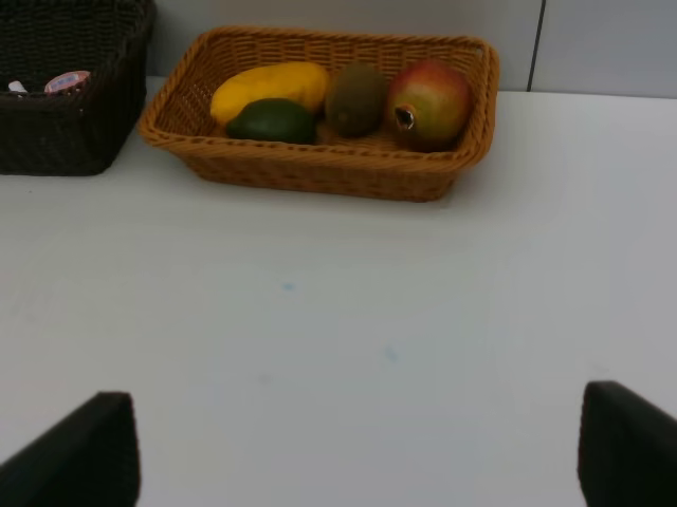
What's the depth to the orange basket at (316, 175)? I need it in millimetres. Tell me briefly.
The orange basket at (316, 175) appears at a camera distance of 547 millimetres.
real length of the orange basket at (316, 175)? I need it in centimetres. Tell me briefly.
Physically, the orange basket at (316, 175) is about 29.8 centimetres in length.
